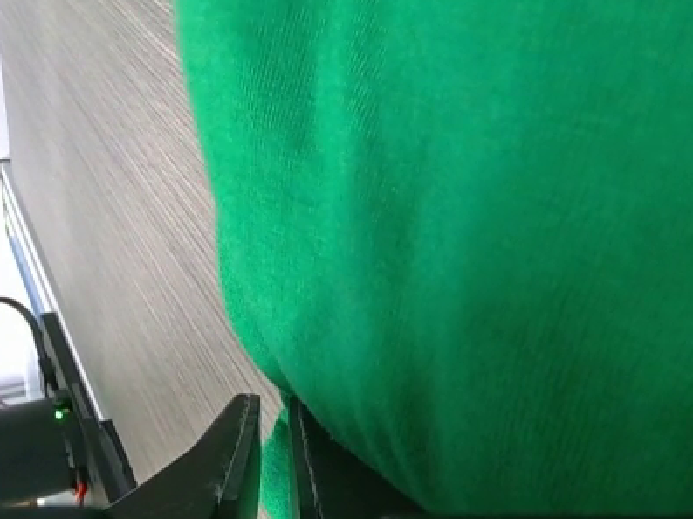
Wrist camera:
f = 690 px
sideways offset of the green cloth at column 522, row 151 from fingertips: right 31 millimeters
